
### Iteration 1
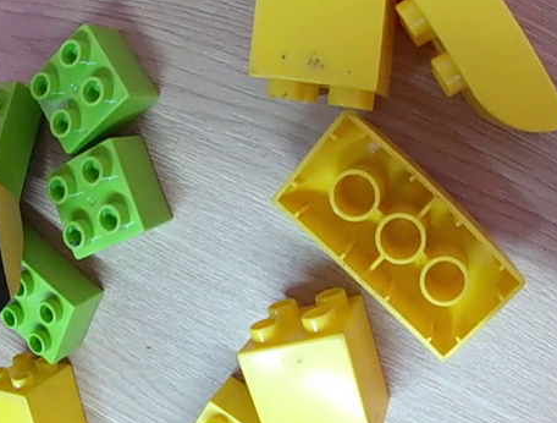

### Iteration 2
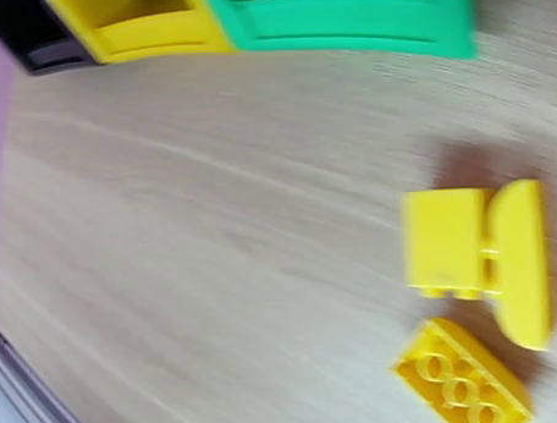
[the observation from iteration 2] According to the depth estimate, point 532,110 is 196 millimeters from the camera.
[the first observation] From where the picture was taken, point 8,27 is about 182 millimeters away.
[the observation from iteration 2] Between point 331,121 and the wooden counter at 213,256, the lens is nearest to point 331,121.
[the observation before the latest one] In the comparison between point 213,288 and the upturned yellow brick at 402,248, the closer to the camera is the upturned yellow brick at 402,248.
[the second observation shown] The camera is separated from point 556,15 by 184 millimeters.
